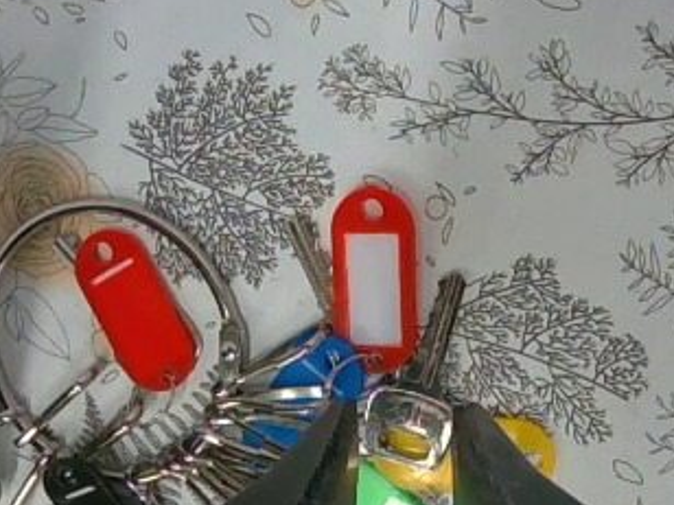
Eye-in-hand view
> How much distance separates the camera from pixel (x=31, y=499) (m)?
The depth is 0.270 m.
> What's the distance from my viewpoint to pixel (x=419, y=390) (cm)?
22.6 cm or so.
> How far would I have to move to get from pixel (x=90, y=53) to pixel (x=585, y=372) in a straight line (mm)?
Close to 158 mm.
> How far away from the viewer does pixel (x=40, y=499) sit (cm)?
It's 27.0 cm away.
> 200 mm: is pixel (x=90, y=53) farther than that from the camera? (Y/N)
Y
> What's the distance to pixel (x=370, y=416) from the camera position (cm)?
Close to 23.0 cm.
